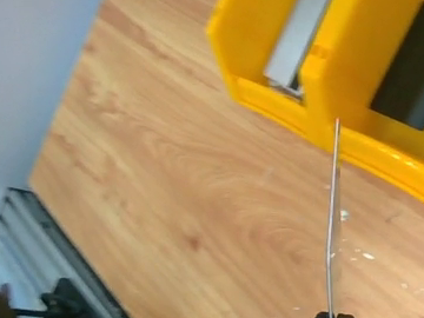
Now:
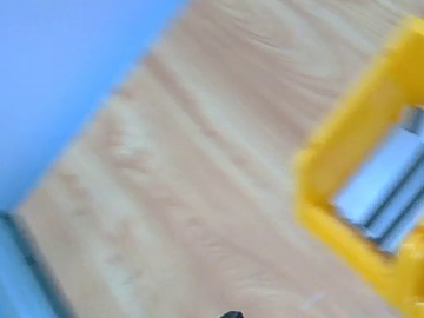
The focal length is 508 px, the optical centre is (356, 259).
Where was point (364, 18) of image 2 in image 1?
out of view
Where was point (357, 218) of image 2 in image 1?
[287, 80]
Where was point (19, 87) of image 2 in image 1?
out of view
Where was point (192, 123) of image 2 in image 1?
[145, 52]
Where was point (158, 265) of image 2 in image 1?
[138, 189]
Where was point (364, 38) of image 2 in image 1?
out of view
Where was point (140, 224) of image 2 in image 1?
[119, 158]
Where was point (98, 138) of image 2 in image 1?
[75, 95]
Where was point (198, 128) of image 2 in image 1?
[150, 56]
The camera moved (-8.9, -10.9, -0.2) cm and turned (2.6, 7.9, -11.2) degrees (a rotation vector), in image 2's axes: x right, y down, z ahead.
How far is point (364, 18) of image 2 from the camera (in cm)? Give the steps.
In image 1: out of view, so can't triangulate
Depth: about 48.5 cm
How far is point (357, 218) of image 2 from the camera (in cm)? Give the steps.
In image 1: (287, 80)
Lens distortion: small
With the camera's turn undone = (287, 80) rotated by (-2.6, -7.9, 11.2) degrees = (251, 85)
Parallax in y = 85 - 218 = -133 px
Pixels from centre = 85 - 259 = -174 px
Depth = (focal length * move down - pixels from centre * move ahead) / parallax = (508 * (-10.9) - (-174) * (-0.2)) / (-133) = (-5537.2 - 34.8) / (-133) = -5572 / (-133) = 41.9 cm
